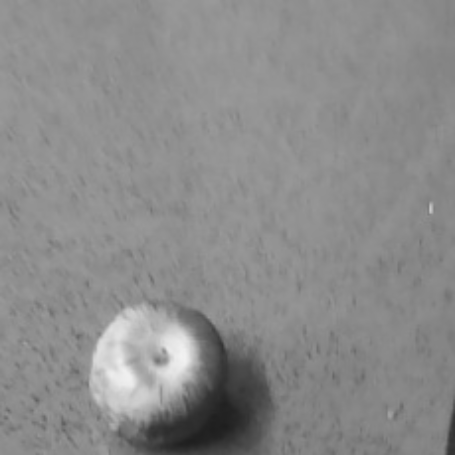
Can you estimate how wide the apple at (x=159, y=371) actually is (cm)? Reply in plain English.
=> Approximately 6.9cm.
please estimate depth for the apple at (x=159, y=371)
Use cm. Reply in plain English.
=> 38.5cm.
